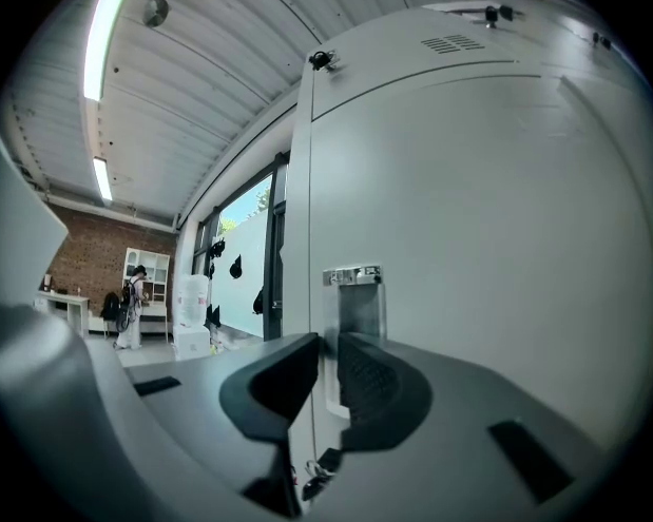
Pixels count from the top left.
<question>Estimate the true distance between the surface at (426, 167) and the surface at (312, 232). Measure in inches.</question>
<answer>I get 3.6 inches.</answer>
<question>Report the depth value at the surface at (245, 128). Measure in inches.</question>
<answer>I'd estimate 50.4 inches.</answer>
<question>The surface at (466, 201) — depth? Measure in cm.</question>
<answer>About 6.6 centimeters.</answer>
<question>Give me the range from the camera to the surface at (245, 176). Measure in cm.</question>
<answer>171.6 centimeters from the camera.</answer>
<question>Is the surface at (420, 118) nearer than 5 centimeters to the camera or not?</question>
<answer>no</answer>
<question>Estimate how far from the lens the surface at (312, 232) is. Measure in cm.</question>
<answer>Close to 12.2 centimeters.</answer>
